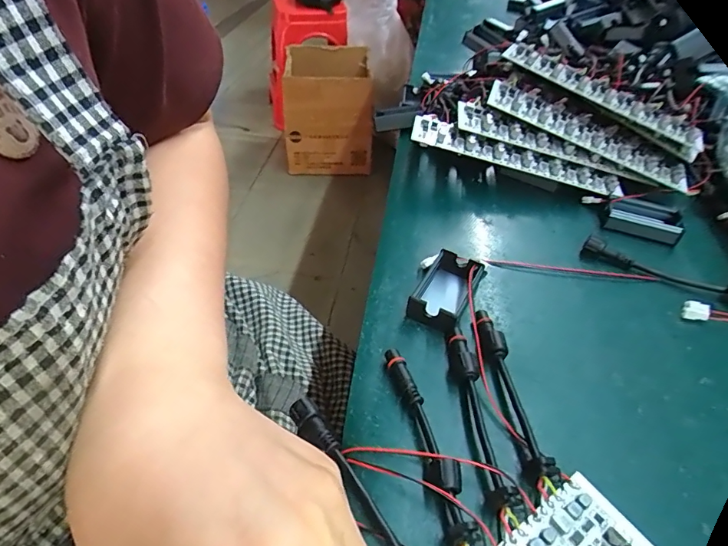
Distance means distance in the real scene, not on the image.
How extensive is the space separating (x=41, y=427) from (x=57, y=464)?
0.059 ft

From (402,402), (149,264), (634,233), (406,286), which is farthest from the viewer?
(634,233)

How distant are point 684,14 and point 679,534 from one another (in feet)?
1.966

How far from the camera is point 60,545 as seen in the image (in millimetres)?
203

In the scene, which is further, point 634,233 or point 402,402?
point 634,233

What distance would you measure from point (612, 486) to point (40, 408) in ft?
0.719

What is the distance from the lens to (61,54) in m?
0.129

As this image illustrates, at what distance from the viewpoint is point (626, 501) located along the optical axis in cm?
19.3

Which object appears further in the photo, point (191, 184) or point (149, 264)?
point (191, 184)

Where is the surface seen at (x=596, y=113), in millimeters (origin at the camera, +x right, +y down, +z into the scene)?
(198, -137, 382)

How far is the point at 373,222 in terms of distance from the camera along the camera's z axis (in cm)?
143.1

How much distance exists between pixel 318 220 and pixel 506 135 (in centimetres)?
118.6

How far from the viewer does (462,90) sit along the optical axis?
0.444m

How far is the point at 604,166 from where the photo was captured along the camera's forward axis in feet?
1.215

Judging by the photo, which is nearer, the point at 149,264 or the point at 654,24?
the point at 149,264

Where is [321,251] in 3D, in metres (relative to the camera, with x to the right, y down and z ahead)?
(-0.131, -0.065, 1.391)

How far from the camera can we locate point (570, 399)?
0.228 meters

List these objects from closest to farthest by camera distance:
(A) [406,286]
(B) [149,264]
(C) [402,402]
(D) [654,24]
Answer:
(B) [149,264] → (C) [402,402] → (A) [406,286] → (D) [654,24]

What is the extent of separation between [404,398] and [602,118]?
0.312m

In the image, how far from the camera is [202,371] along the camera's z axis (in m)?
0.161

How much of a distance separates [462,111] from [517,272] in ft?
0.504

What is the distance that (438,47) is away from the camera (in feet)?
2.101

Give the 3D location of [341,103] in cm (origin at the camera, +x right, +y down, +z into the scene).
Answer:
(-7.3, -55.7, 147.1)
